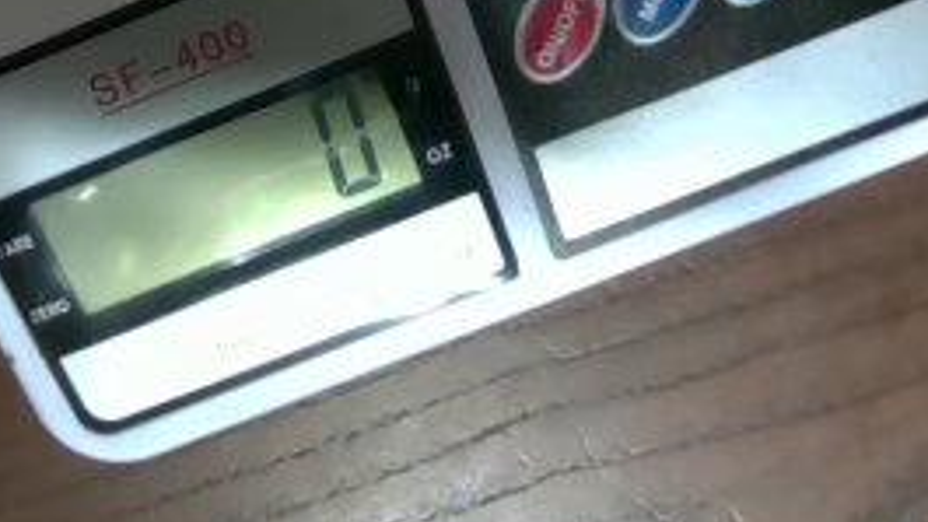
After a pan to centre the display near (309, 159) that stops halfway, on which side of centre does the display remain, left or right?
left
In a NumPy image array indexed as img[row, col] with row 0 at the top, is the row index of the red button near (558, 22) larger than that of the display?
no
Viewing this photo on a small screen that starts at the top and scrolls down, which of the display or the red button near (558, 22) comes into view last?
the display
If this camera image were flipped horizontally once, which side of the red button near (558, 22) would the display be on: right or left?
right
